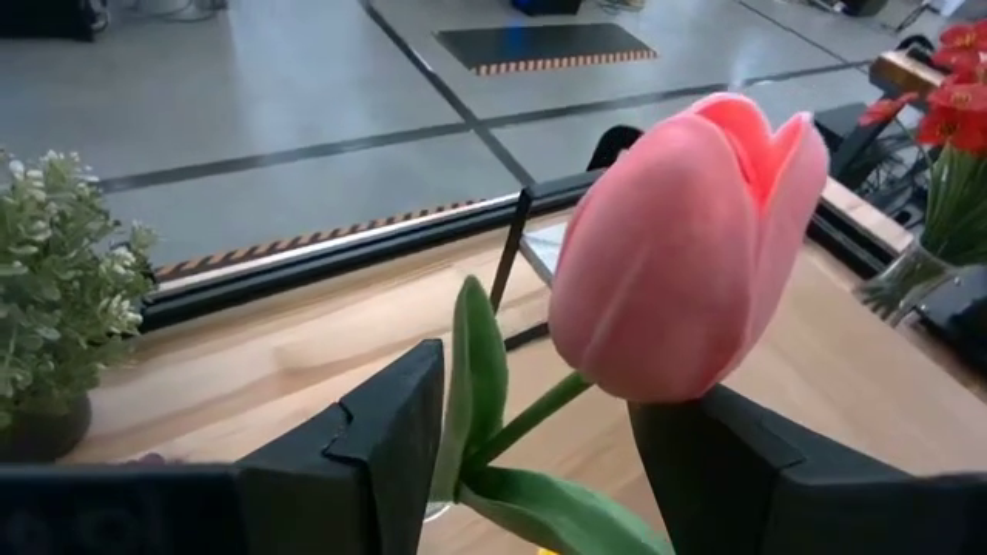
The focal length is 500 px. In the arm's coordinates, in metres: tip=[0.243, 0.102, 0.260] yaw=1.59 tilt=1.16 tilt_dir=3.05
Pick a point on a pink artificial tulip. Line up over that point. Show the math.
Pink artificial tulip: at (679, 255)
Spot straight below the gripper: (542, 368)
Gap right in the image ≈ 0.003 m
Gap up in the image ≈ -0.016 m, ignoring height (the point only appears above the landing spot because of the viewpoint)
Image right, in the arm's axes = (cos(yaw), sin(yaw)) = (cos(1.59), sin(1.59)) = (-0.019, 1.000)
Image up, in the arm's axes = (-sin(yaw), cos(yaw)) = (-1.000, -0.019)
Move = gap right × image right + gap up × image up = 0.003 × (-0.019, 1.000) + (-0.016) × (-1.000, -0.019) = (0.016, 0.003) m
Target = tip + move = (0.243, 0.102) + (0.016, 0.003) = (0.259, 0.105) m
Length of the move = √(0.016² + 0.003²) = 0.016 m
Already lined up (within 0.02 m)? 0.016 < 0.02, so yes
